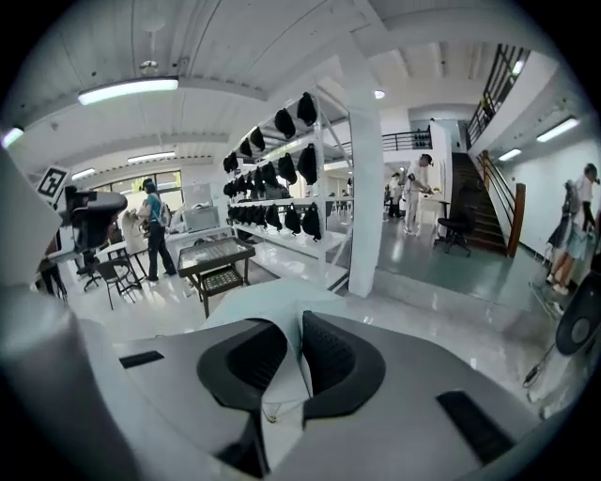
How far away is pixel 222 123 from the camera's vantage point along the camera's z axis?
7.489 feet

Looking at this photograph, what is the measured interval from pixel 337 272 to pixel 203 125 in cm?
377.1

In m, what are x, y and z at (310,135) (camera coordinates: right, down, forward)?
(0.144, -1.290, 1.485)

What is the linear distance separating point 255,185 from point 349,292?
61.25 inches

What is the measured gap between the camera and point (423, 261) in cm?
140.3

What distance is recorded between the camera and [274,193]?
1739 mm

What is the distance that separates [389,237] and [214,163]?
5.50 metres

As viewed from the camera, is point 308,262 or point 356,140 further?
point 308,262

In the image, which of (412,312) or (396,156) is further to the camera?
(396,156)

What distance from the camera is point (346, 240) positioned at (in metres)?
1.31

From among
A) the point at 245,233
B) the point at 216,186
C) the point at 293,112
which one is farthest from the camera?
the point at 216,186

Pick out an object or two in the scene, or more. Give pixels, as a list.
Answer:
- tablecloth (269, 299)

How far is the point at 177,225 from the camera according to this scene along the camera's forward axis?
1.51m

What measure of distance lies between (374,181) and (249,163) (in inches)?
206.62

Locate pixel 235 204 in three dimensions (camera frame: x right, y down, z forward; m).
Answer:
(-1.020, -0.616, 2.153)

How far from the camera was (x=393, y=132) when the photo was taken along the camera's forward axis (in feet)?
14.69

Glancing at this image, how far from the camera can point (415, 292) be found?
3.684 feet

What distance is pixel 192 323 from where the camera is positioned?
1.12 metres
